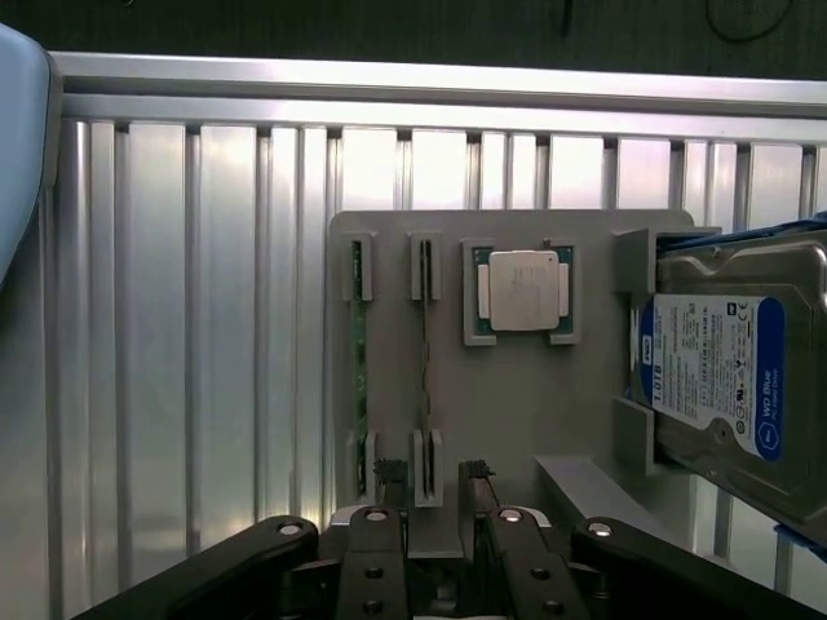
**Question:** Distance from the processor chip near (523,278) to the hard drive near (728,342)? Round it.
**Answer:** 10 cm

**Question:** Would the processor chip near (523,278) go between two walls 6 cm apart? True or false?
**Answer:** True

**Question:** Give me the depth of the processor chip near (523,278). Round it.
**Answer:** 27 cm

